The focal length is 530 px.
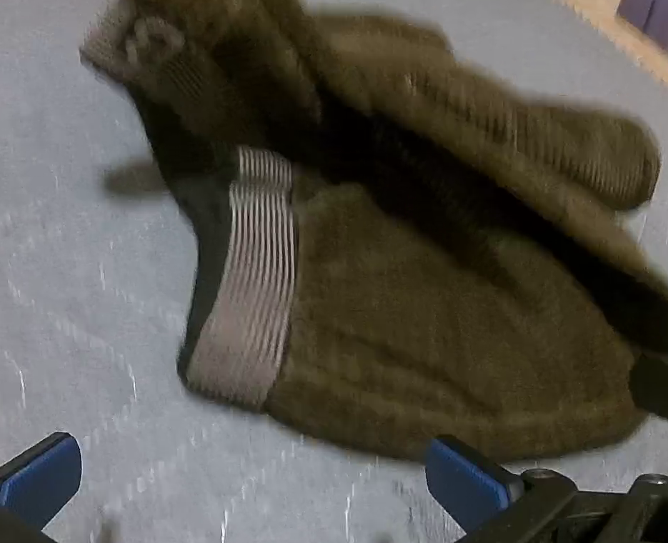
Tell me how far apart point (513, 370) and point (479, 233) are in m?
0.084

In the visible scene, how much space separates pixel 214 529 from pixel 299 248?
142mm

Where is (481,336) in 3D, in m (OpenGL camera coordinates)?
(0.081, -0.034, -0.286)

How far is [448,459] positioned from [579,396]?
0.183m

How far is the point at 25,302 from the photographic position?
24.5cm

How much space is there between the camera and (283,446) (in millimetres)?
230

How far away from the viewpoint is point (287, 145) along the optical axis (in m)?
0.327

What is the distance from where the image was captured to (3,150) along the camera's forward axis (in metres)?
0.325

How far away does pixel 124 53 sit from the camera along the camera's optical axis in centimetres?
24.9

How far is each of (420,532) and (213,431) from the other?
103 mm

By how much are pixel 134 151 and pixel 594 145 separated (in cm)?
31.7

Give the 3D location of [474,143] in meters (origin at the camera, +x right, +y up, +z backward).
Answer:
(0.081, 0.073, -0.294)

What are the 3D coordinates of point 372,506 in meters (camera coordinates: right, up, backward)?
(0.019, -0.101, -0.220)

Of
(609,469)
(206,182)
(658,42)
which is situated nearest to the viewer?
(609,469)

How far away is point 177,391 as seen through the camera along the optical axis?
0.771 ft

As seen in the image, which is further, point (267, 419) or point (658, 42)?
point (658, 42)

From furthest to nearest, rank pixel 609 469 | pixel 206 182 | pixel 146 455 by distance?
pixel 206 182
pixel 609 469
pixel 146 455

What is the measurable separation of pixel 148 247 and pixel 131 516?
154mm

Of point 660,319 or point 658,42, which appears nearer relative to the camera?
point 660,319

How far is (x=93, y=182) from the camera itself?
0.320 m

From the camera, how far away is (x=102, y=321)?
25.0cm

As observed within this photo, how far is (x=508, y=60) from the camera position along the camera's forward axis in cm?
67.9

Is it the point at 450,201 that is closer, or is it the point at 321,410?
the point at 321,410
